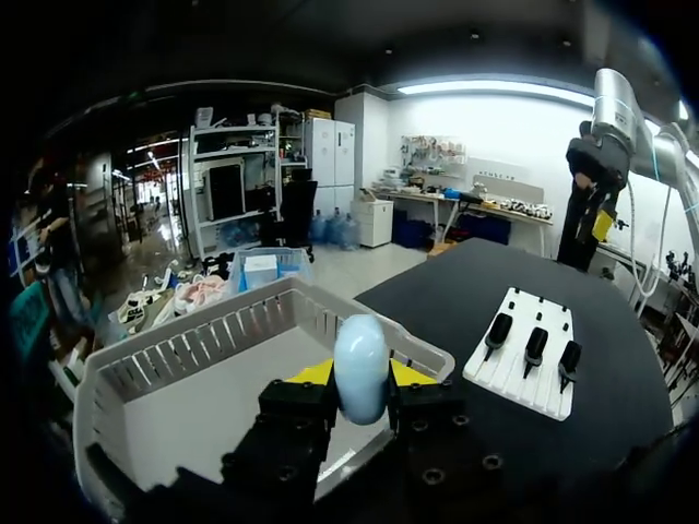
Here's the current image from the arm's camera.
**Question:** Which is the far one, the surface at (481, 107) or the grey slatted box at (220, 326)?
**Answer:** The surface at (481, 107).

**Question:** Tell me how far it is between the pale blue earbud case at (363, 366) and the grey slatted box at (220, 326).
**Answer:** 9.5 inches.

**Question:** How much distance separates the camera from the pale blue earbud case at (363, 366)?
**Answer:** 3.4 inches.

**Question:** Work out how far the surface at (356, 246) is from the camera's viewpoint.
**Answer:** 122.1 inches.

